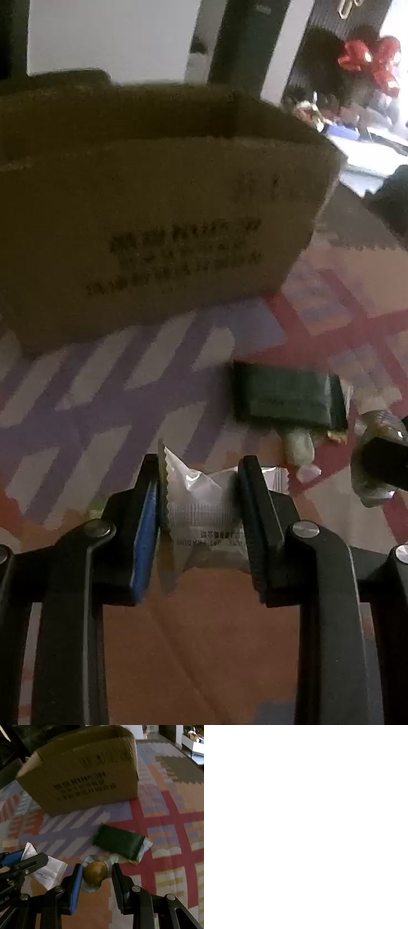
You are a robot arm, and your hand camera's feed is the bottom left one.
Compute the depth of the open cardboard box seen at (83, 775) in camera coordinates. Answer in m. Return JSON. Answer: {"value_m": 0.197}
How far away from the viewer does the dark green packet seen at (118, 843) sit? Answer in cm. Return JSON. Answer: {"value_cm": 20.6}
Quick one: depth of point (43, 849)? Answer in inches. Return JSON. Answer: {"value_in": 10.0}
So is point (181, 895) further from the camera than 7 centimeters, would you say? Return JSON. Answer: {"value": true}
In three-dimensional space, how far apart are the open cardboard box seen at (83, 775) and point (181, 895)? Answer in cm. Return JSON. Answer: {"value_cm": 27.2}
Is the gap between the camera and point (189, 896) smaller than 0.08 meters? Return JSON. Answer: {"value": false}
